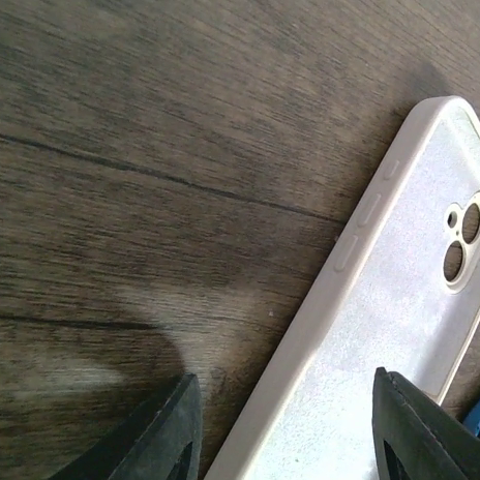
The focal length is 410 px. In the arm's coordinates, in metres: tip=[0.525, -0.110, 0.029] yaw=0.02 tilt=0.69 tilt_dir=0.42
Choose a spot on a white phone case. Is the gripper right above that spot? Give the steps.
White phone case: at (382, 307)
Where the gripper would land: (268, 384)
Offset right in the picture ≈ 0.042 m
Offset up in the picture ≈ 0.011 m
Picture right, in the arm's axes = (cos(yaw), sin(yaw)) = (cos(0.02), sin(0.02)) = (1.000, 0.020)
Picture up, in the arm's axes = (-sin(yaw), cos(yaw)) = (-0.020, 1.000)
Move = offset right · picture right + offset up · picture up = 0.042 · (1.000, 0.020) + 0.011 · (-0.020, 1.000) = (0.042, 0.012) m
Goal = tip + move = (0.525, -0.110) + (0.042, 0.012) = (0.567, -0.098) m
Length of the move = √(0.042² + 0.012²) = 0.044 m
Lined up (within 0.02 m)? 0.044 ≥ 0.02, so no
